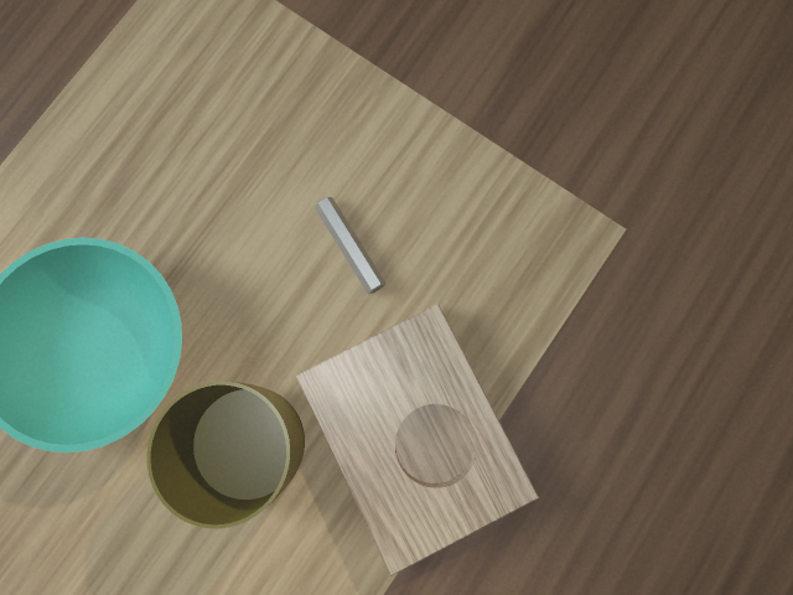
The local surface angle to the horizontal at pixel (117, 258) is 61°.
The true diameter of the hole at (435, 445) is 3.3 cm.
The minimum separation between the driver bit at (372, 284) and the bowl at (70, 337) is 7.0 cm.
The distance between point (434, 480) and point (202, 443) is 9.8 cm.
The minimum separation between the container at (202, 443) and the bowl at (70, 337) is 0.9 cm.
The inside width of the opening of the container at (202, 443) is 4.8 cm.
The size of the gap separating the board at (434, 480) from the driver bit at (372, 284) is 1.8 cm.
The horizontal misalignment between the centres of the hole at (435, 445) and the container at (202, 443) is 7.9 cm.
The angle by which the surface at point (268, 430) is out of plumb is 90°.
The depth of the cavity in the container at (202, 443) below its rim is 4.1 cm.
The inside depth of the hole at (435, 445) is 1.2 cm.
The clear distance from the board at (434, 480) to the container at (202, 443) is 0.7 cm.
